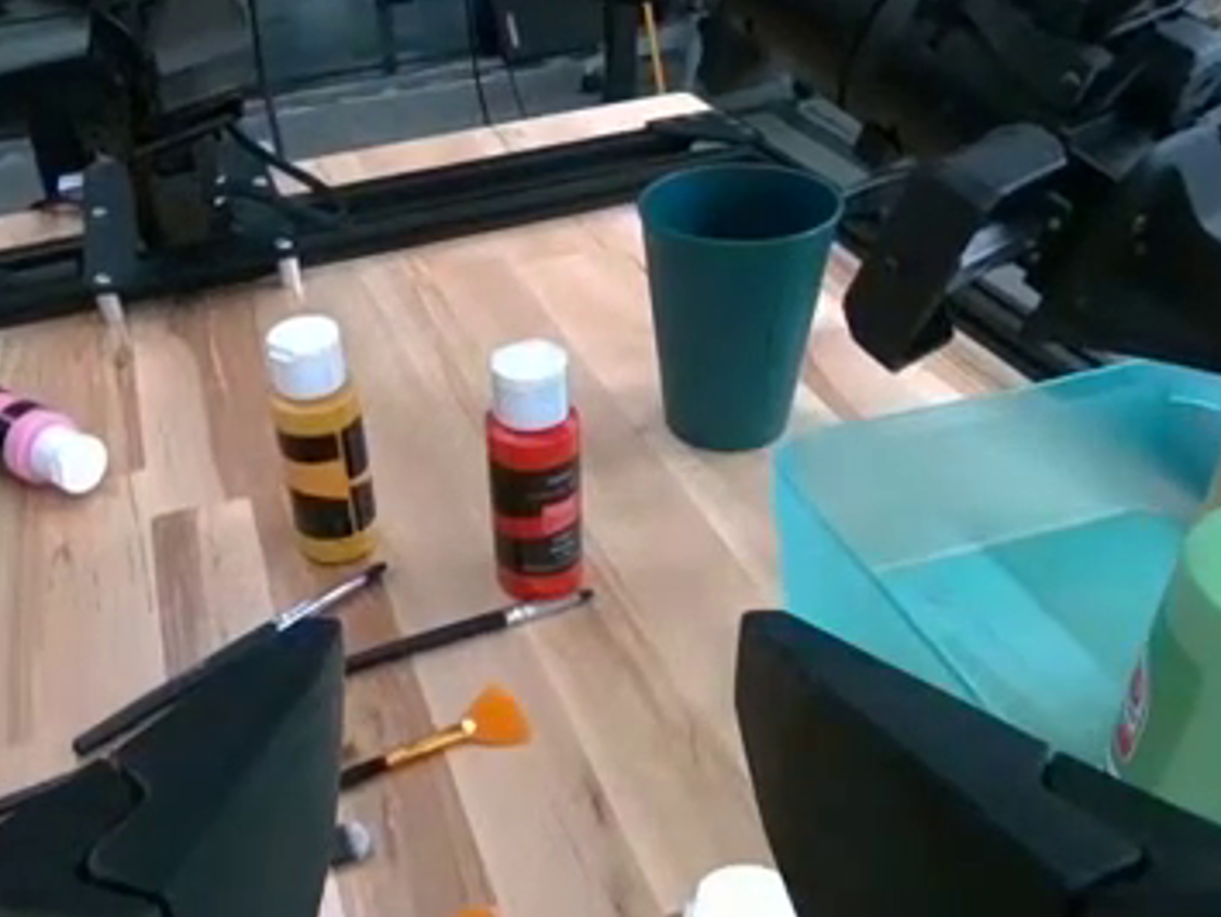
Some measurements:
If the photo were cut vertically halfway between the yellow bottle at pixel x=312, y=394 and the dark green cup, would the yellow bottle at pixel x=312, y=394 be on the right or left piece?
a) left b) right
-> a
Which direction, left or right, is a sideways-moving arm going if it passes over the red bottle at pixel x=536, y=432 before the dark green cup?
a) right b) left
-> a
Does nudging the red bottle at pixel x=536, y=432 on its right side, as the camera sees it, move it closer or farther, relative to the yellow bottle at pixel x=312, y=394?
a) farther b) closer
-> b
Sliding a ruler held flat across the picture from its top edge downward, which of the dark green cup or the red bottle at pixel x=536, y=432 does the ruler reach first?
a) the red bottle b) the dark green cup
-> b
